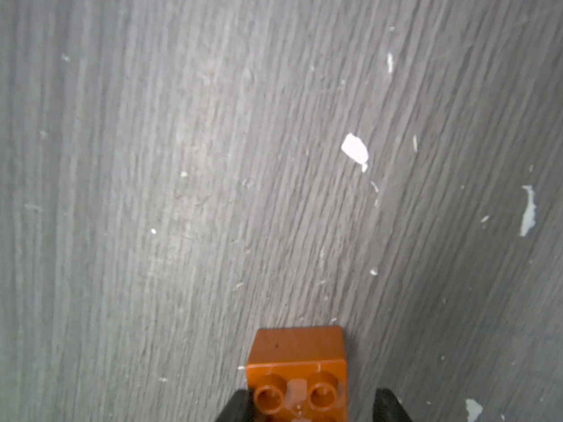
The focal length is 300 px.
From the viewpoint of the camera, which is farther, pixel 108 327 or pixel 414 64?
pixel 108 327

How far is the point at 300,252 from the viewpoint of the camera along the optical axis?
0.100 metres

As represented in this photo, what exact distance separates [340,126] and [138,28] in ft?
0.207

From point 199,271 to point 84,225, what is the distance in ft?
0.130

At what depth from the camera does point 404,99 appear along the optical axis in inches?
3.44

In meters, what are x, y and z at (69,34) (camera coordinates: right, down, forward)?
(-0.060, -0.047, 0.099)

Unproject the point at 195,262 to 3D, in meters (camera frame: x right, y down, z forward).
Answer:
(-0.028, 0.017, 0.106)

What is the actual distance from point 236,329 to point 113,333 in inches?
1.76

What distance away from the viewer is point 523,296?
0.091m

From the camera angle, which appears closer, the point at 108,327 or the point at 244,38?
the point at 244,38

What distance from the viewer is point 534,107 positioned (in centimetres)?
8.2

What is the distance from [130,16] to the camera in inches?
3.76

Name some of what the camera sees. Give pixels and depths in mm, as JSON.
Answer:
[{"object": "square orange studded plastic brick", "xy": [296, 357], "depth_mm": 89}]

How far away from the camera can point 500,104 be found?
8.3cm

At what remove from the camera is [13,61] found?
10.3cm

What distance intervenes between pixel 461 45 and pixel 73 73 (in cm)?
11.4

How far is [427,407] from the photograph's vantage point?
104mm
